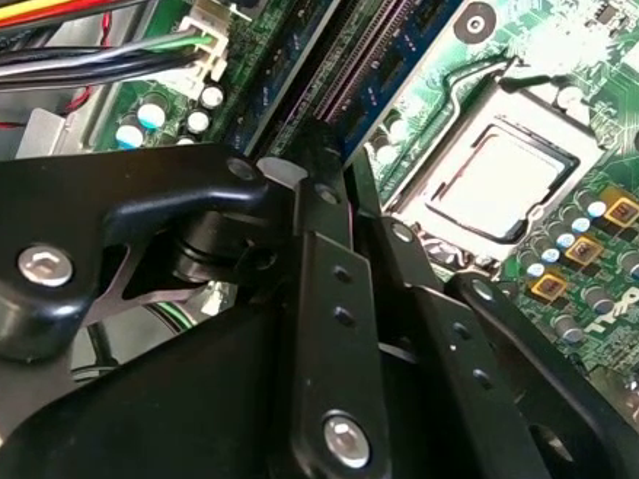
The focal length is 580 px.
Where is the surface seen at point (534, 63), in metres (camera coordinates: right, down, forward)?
(0.063, -0.052, 0.169)

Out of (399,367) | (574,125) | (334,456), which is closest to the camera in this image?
(334,456)

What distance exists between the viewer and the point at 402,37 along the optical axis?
0.502 feet

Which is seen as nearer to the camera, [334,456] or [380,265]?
[334,456]

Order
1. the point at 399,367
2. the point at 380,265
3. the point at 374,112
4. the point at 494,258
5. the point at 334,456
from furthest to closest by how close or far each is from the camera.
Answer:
the point at 494,258 > the point at 374,112 > the point at 380,265 > the point at 399,367 > the point at 334,456

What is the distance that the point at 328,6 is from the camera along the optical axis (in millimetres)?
137

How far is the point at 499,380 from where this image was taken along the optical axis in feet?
0.304

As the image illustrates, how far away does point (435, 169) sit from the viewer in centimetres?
18.3

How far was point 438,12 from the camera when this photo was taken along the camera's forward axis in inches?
5.66

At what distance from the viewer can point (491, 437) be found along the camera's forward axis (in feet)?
0.260

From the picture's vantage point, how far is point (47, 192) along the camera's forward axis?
0.083m

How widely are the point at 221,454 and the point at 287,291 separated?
0.033m

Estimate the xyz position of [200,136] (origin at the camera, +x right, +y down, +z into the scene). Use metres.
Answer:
(-0.035, -0.030, 0.166)

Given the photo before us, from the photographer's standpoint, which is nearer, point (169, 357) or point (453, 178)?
point (169, 357)

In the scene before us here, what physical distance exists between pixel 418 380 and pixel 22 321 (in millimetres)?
59

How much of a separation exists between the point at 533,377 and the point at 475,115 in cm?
8.9

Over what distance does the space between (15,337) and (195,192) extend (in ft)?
0.143

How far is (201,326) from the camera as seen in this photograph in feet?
0.281

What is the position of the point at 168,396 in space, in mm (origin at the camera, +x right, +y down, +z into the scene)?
(-19, 19, 71)

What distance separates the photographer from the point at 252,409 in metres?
0.075

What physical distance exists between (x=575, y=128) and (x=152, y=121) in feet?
0.419

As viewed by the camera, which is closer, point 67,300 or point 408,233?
point 67,300

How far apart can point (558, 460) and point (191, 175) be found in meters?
0.081
